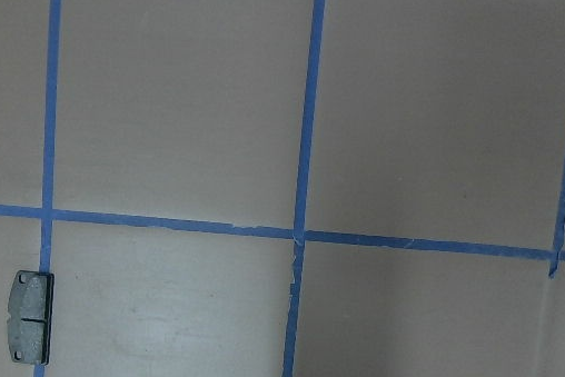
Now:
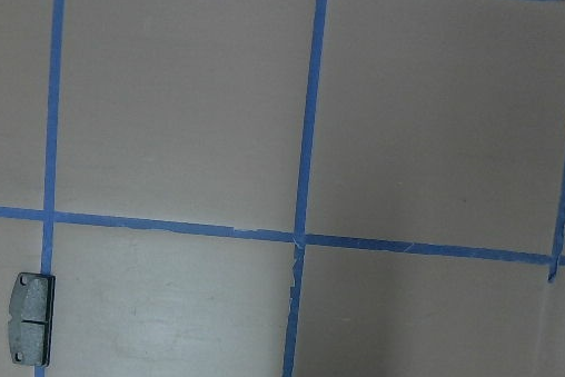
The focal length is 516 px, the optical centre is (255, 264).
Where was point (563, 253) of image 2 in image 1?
[563, 248]
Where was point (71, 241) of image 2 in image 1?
[70, 239]
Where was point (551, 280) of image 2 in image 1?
[551, 276]
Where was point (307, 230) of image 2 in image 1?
[307, 227]
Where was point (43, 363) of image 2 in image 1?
[43, 361]
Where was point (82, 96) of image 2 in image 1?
[80, 93]
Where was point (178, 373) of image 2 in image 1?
[178, 370]
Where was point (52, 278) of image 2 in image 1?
[51, 276]
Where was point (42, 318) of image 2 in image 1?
[42, 316]
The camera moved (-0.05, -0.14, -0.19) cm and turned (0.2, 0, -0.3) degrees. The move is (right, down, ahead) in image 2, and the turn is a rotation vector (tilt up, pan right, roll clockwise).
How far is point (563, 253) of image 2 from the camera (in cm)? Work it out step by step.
In image 1: (563, 248)
Lens distortion: small
With the camera's turn undone = (563, 248) rotated by (-0.2, 0, 0.3) degrees = (563, 251)
Parallax in y = 251 − 253 = -2 px, too small to triangulate
Estimated depth ≈ 48.5 cm
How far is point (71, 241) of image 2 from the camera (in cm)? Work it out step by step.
In image 1: (70, 239)
Lens distortion: small
With the camera's turn undone = (70, 239) rotated by (-0.2, 0, 0.3) degrees = (70, 240)
Parallax in x = 70 − 71 = -1 px, too small to triangulate
Estimated depth ≈ 49.1 cm
